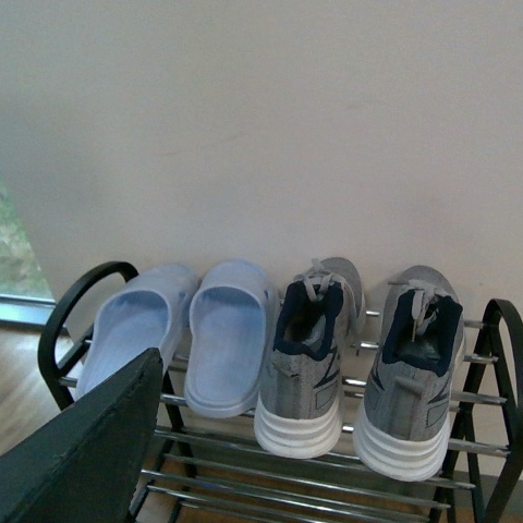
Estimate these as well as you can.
[request] how far forward along the gripper's axis is the white sole at column 402, row 460 relative to the finger tips
(in centimetres)
[reply] 15.9cm
[request] by how far is the white sole at column 402, row 460 above or below the gripper axis in the wrist cam image
(in centimetres)
[reply] Down: 25.6cm
[request] sideways and vertical correction to aim the gripper at the grey sneaker at column 402, row 425? (in centimetres)
[reply] Right: 7.0cm, down: 22.4cm
